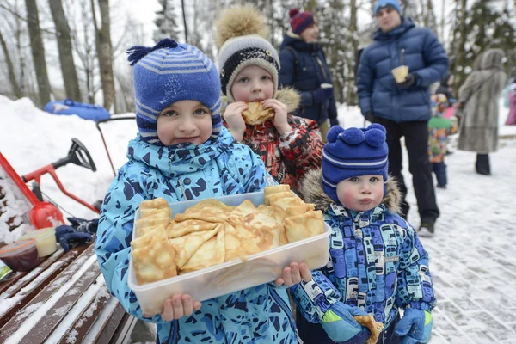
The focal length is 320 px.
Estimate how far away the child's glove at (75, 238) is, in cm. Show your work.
Endpoints: (56, 238), (92, 238)
True span ≈ 27.7 cm
Apparent span = 92 - 56 = 36 px
Depth = focal length * true span / apparent span = 320 * 27.7 / 36 = 246.2 cm
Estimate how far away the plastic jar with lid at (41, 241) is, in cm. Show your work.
Endpoints: (18, 239), (56, 239)
True span ≈ 27.2 cm
Apparent span = 56 - 18 = 38 px
Depth = focal length * true span / apparent span = 320 * 27.2 / 38 = 229.1 cm
